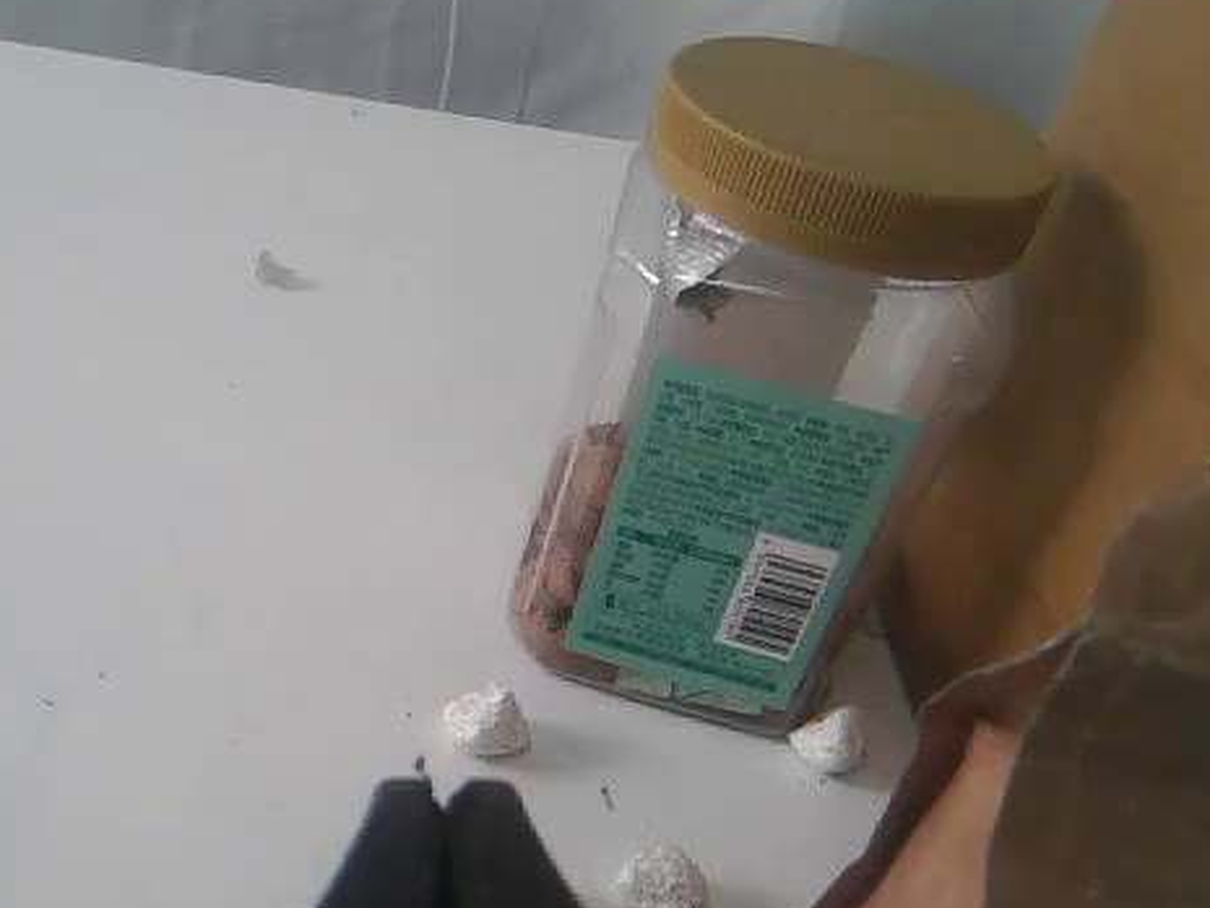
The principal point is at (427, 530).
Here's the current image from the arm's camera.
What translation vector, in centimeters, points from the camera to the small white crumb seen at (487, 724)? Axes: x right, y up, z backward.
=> 1.5, -4.8, -31.9
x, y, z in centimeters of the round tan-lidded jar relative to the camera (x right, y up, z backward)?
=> 8.2, 6.5, -26.3
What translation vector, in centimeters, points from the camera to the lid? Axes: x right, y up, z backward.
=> 8.4, 7.7, -26.5
